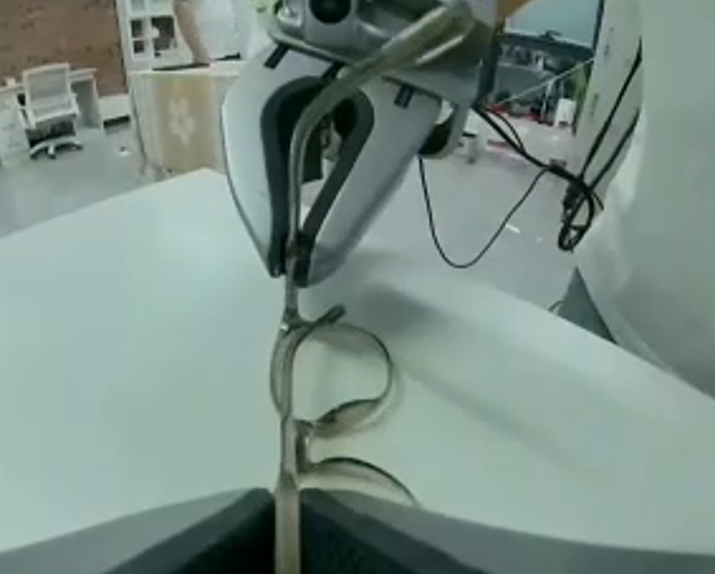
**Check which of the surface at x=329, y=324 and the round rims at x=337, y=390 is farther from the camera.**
the surface at x=329, y=324

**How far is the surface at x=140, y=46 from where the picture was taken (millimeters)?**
3596 mm

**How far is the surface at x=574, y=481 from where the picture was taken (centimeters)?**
14.4 cm

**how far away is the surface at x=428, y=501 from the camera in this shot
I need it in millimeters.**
132 mm

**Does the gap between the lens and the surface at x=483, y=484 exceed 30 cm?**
no

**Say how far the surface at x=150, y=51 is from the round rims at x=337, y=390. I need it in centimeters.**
520.1 cm

